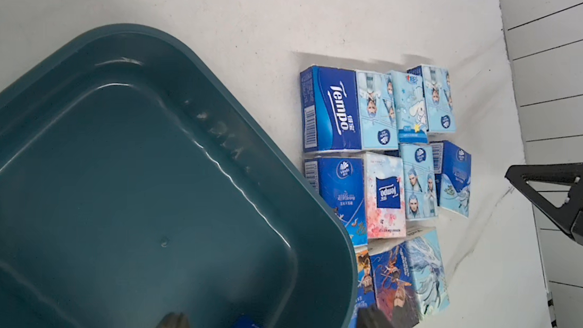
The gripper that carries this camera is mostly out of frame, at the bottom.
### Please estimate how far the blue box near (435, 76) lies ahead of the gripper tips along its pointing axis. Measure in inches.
13.0

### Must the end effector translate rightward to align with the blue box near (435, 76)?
yep

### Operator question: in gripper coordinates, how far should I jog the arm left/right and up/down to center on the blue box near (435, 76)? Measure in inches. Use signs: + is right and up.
7.8, -2.2

